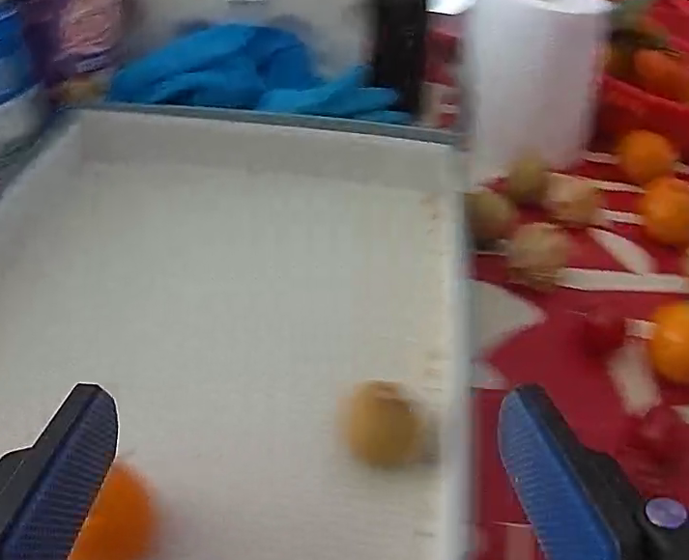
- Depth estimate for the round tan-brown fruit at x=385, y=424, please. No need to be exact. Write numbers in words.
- seven inches
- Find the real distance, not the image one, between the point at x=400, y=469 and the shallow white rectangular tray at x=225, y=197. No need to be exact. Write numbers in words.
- seven inches
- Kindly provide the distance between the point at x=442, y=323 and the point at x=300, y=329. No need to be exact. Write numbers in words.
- two inches
